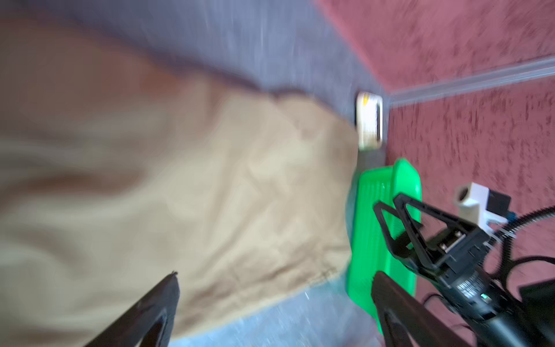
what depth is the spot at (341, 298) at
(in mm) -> 477 mm
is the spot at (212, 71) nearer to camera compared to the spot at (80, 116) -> No
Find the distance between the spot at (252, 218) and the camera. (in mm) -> 252 mm
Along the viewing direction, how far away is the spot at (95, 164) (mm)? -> 162 mm
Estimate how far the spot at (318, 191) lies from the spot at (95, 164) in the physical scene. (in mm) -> 318 mm
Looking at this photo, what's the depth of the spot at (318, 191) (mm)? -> 375 mm
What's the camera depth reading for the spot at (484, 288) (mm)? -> 221 mm
